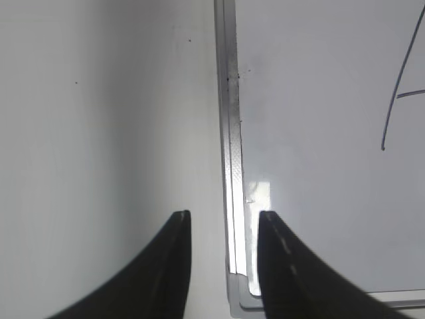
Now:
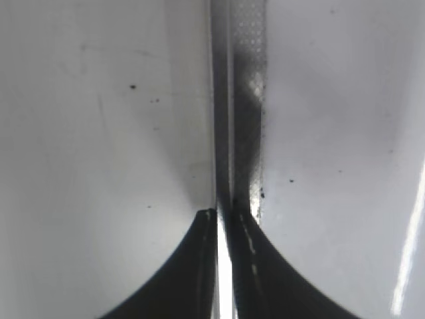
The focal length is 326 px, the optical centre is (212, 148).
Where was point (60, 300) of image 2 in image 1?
[149, 142]
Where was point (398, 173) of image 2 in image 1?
[295, 74]
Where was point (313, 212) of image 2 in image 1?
[262, 93]
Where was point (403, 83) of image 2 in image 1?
[290, 36]
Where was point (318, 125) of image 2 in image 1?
[259, 53]
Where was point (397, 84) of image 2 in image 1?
[287, 37]
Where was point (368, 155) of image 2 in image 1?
[281, 66]
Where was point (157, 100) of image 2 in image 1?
[198, 45]
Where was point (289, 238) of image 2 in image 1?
[252, 105]
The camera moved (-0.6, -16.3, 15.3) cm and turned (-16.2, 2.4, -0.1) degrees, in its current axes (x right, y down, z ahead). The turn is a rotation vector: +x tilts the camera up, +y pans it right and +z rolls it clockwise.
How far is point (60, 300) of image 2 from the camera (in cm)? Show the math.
Match in image 1: (149, 142)
Lens distortion: small
With the camera's turn undone = (149, 142) rotated by (16.2, -2.4, 0.1) degrees = (131, 46)
Disparity in y = 46 − 300 = -254 px
Pixels from centre = 46 − 148 = -102 px
Depth = (focal length × move down − pixels from centre × move ahead) ÷ disparity = (326 × (-16.3) − (-102) × 15.3) ÷ (-254) = (-5313.8 − (-1560.6)) ÷ (-254) = -3753.2 ÷ (-254) = 14.8 cm
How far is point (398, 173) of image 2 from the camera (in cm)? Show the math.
Match in image 1: (295, 74)
Lens distortion: small
With the camera's turn undone = (295, 74) rotated by (16.2, -2.4, 0.1) degrees = (289, -31)
Disparity in y = -31 − 173 = -204 px
Pixels from centre = -31 − 148 = -179 px
Depth = (focal length × move down − pixels from centre × move ahead) ÷ disparity = (326 × (-16.3) − (-179) × 15.3) ÷ (-204) = (-5313.8 − (-2738.7)) ÷ (-204) = -2575.1 ÷ (-204) = 12.6 cm
